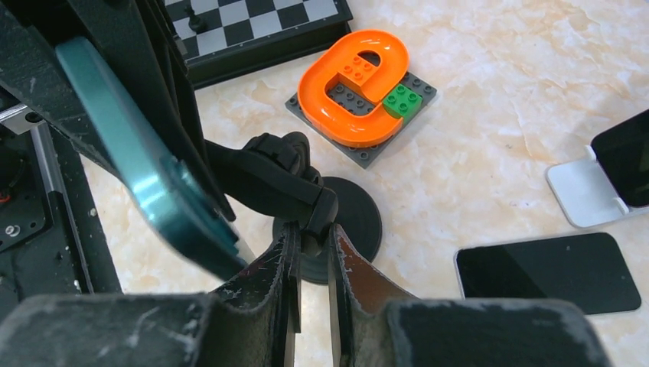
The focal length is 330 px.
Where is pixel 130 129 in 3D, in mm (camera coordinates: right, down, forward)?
(-40, -12, 68)

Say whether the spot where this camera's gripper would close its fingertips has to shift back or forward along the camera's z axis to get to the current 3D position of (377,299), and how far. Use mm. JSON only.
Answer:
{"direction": "back", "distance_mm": 78}

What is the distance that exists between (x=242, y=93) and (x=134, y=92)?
1.116 ft

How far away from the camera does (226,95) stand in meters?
0.427

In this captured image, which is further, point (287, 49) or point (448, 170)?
point (287, 49)

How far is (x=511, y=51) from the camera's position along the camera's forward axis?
401 millimetres

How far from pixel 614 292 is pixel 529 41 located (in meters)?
0.295

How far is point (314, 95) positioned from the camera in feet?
1.256

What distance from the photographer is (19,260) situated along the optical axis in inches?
14.73

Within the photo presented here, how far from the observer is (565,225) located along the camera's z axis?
0.323 m

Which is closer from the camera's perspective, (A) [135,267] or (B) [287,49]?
(A) [135,267]

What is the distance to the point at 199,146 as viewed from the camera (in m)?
0.136

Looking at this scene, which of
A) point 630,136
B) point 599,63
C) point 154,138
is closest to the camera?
point 154,138

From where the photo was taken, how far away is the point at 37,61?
0.297 ft

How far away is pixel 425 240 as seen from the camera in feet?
1.096

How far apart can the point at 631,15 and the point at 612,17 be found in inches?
0.82

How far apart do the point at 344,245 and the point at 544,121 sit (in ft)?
1.170

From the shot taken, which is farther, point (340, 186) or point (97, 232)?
point (97, 232)

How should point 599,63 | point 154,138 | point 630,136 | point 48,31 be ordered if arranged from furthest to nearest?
point 599,63 > point 630,136 > point 48,31 > point 154,138

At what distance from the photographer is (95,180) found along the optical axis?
1.327 ft

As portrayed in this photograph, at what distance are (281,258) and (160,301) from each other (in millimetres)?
67

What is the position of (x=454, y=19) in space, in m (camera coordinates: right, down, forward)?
(0.169, -0.217, 0.428)

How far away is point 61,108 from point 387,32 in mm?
370

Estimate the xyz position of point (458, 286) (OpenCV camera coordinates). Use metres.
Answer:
(0.128, 0.096, 0.315)

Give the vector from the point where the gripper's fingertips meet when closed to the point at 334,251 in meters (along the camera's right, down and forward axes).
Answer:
(0.007, 0.001, -0.040)

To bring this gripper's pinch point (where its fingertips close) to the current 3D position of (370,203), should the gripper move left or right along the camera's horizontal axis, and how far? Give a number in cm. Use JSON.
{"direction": "right", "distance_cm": 5.1}

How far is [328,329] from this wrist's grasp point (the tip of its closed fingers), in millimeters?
204
